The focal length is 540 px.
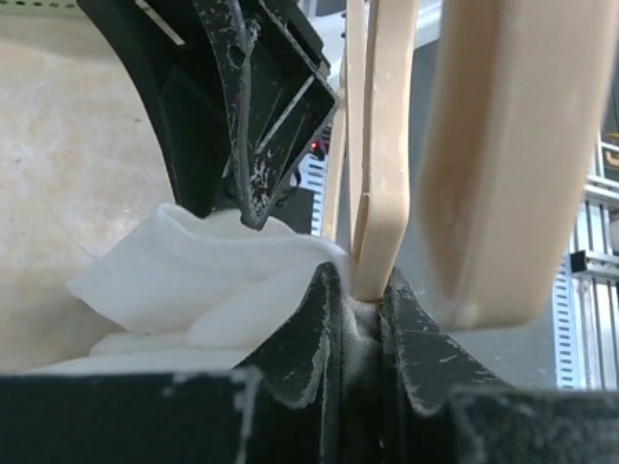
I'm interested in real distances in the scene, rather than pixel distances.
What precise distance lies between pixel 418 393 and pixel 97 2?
247 mm

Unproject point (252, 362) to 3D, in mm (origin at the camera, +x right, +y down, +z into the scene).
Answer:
(-9, 21, 87)

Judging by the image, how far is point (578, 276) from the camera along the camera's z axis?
0.739 meters

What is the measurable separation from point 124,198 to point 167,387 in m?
0.560

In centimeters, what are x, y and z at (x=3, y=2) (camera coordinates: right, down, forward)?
(-30.0, -22.7, 54.9)

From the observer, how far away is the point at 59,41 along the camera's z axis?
0.583 m

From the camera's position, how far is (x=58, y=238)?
0.534 m

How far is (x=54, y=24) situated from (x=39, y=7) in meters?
0.023

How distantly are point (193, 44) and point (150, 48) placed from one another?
0.022 meters

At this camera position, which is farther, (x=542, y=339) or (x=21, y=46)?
(x=542, y=339)

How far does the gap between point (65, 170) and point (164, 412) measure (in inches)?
22.47

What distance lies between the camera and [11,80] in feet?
1.825

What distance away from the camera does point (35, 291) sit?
0.515m

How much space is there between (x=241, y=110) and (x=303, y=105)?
0.043 m

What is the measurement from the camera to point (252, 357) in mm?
89

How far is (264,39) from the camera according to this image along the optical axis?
0.813 ft

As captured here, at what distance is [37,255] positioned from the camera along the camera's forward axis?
52.3cm

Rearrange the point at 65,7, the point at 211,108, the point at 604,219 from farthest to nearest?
1. the point at 604,219
2. the point at 65,7
3. the point at 211,108

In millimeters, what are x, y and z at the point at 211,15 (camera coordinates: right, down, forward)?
(-41, -91, 226)

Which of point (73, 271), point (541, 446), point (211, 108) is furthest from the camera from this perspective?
point (73, 271)

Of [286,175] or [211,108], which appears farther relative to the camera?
[211,108]

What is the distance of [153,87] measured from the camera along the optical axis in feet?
0.871

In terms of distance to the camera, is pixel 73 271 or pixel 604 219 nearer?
pixel 73 271
